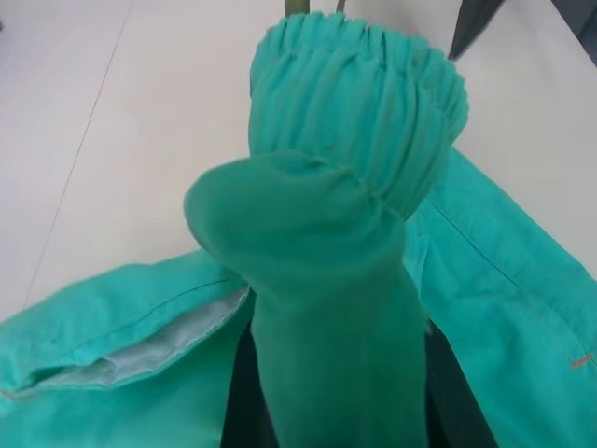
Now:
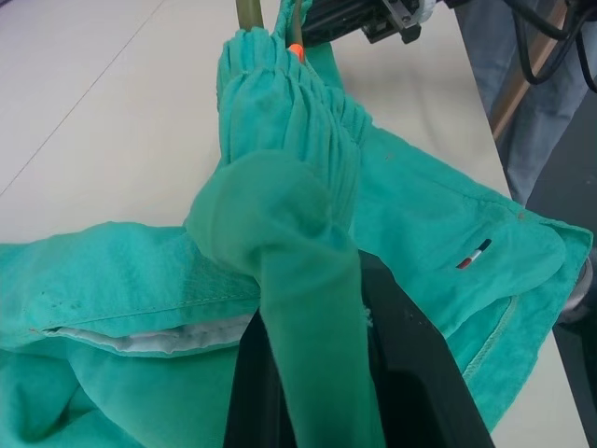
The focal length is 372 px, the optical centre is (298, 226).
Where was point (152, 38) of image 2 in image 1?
[141, 33]
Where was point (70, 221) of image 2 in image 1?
[118, 264]
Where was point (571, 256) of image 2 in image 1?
out of view
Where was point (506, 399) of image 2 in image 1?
out of view
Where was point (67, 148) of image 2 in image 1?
[92, 183]
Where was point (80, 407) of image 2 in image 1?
out of view
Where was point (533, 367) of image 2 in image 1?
out of view
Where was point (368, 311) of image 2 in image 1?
on the gripper
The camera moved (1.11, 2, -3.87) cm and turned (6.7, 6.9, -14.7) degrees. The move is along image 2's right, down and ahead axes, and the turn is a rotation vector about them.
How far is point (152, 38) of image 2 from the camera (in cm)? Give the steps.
Same point in image 1: (141, 33)
Lens distortion: small
With the camera's turn undone = (141, 33) rotated by (-6.7, -6.9, 14.7) degrees = (147, 39)
Parallax in x = 147 - 152 = -5 px, too small to triangulate
Depth by eye: about 41.0 cm
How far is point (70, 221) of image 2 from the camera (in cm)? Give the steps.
Same point in image 1: (118, 264)
Lens distortion: small
With the camera's turn undone = (118, 264) rotated by (-6.7, -6.9, 14.7) degrees = (47, 255)
Parallax in y = 255 - 221 = 34 px
Pixels from centre = 255 - 226 = 29 px
Depth = (focal length * move down - pixels from centre * move ahead) / parallax = (372 * 2 - 29 * (-3.87)) / 34 = (744 - (-112.23)) / 34 = 856.23 / 34 = 25.2 cm
